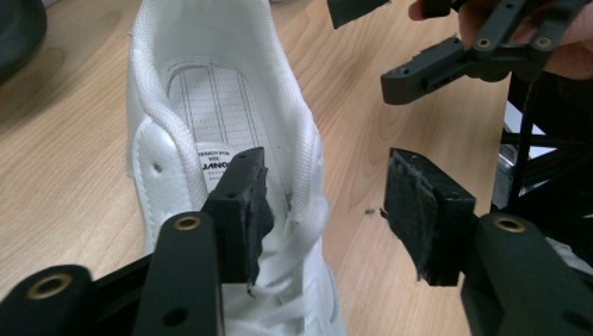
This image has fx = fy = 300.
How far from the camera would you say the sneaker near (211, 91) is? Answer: about 18.2 centimetres
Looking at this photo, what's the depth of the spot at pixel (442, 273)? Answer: about 7.9 centimetres
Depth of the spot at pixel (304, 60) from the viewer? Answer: about 27.1 centimetres
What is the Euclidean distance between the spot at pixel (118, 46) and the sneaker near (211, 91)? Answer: about 8.8 centimetres
